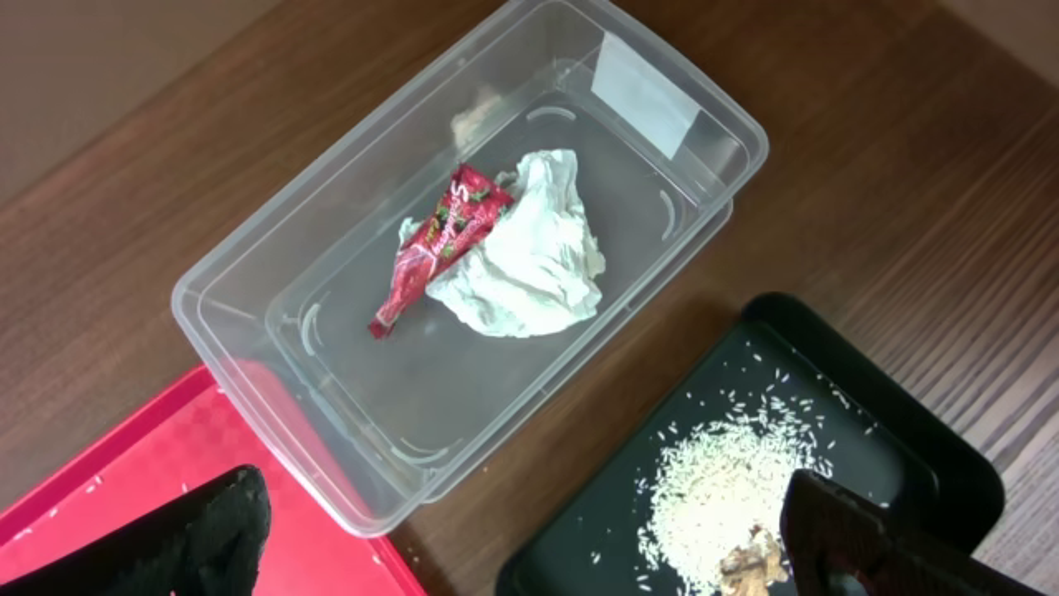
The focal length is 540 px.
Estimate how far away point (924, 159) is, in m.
0.418
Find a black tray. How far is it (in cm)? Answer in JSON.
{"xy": [905, 462], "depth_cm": 36.1}
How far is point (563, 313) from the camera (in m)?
0.364
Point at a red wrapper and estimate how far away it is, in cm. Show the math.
Position in the image: (475, 201)
Opposite edges: (372, 333), (489, 180)
Size in the image = sqrt((489 - 372)**2 + (333 - 180)**2) = 193 px
Actual size ~ 13.6 cm
Depth = focal length * actual size / size in the image = 540 * 13.6 / 193 = 38.1 cm
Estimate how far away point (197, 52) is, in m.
0.469
